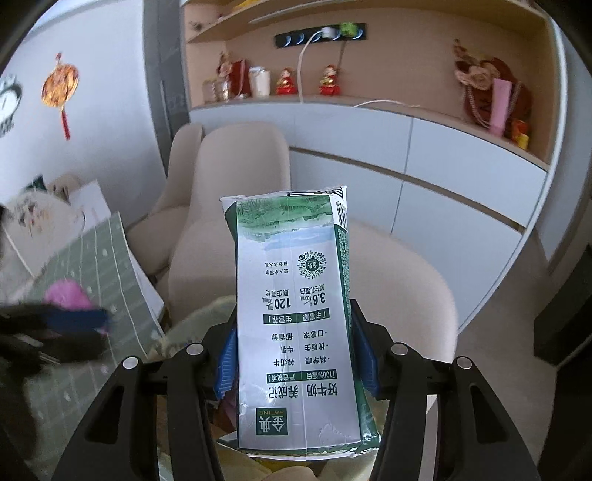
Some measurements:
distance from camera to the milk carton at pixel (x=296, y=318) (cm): 9.4
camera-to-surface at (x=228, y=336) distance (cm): 8.7
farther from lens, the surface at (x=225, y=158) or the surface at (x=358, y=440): surface at (x=225, y=158)
